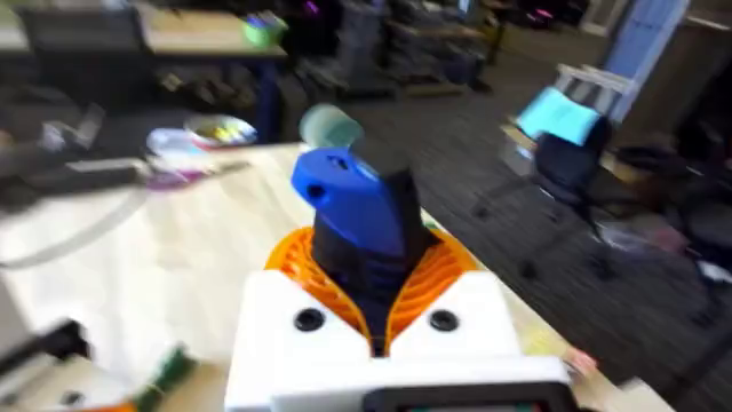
Need to know how much deeper point x=677, y=285 is than point x=25, y=185. Answer in cm. Number only.
151
Tell me the distance from the viewpoint to point x=591, y=23. Answer in cm. Number only.
483
nearer the camera? point x=190, y=86 or point x=380, y=117
point x=190, y=86
how far away is point x=63, y=287 from the camera in this shot
Answer in cm. Number only.
55
How far away from the viewer does point x=613, y=380 sit, in cm? Number only.
163
